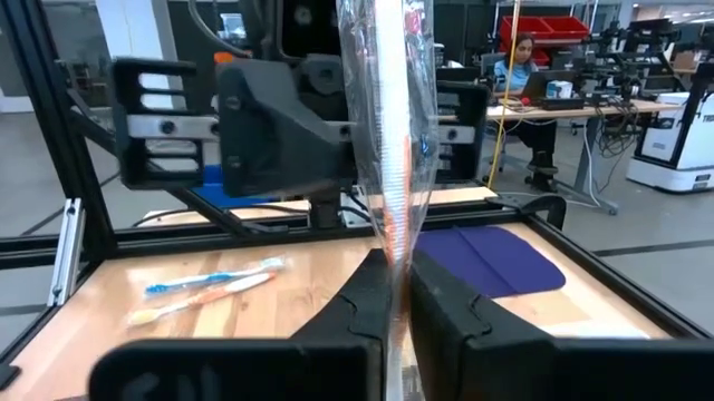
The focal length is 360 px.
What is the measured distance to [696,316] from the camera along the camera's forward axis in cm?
161.5

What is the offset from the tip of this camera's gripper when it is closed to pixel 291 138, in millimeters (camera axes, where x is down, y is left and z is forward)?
(-41, 34, 18)

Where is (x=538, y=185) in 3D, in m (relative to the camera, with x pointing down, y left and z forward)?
(-0.138, -1.521, 3.033)

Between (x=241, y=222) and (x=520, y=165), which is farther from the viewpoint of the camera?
(x=520, y=165)

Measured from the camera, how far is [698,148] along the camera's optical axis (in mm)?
2804

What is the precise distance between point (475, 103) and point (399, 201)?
12.9 cm

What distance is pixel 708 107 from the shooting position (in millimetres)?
2677

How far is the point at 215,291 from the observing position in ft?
1.60

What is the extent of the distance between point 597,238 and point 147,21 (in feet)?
16.95

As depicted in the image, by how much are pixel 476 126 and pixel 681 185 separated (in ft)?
12.26

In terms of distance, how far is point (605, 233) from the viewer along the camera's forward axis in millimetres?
2347

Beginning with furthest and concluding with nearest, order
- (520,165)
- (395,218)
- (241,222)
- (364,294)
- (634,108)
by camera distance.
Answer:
(520,165) > (634,108) > (241,222) > (395,218) > (364,294)

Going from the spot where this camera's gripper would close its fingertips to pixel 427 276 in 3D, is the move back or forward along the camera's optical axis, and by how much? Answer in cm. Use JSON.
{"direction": "back", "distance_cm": 2.6}

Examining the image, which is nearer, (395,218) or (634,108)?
(395,218)

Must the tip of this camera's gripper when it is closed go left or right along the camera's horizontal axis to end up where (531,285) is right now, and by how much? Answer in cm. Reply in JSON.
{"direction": "right", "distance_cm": 22.4}

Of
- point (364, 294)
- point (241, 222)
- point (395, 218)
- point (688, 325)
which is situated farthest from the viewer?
point (241, 222)

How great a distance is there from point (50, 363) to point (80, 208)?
0.759 ft

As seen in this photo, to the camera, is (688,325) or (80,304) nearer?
(688,325)

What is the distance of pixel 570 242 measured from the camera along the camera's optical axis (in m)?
0.57

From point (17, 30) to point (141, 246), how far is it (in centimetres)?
32.0

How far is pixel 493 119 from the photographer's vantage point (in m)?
2.11

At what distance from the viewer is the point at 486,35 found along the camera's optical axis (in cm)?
451.1

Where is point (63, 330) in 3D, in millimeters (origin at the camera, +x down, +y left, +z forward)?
(154, 355, 426)

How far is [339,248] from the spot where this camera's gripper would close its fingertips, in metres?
0.49

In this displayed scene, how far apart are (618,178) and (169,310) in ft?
12.83

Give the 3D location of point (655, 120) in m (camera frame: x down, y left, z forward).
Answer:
(-0.673, -2.464, 2.950)

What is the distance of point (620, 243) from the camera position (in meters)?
2.24
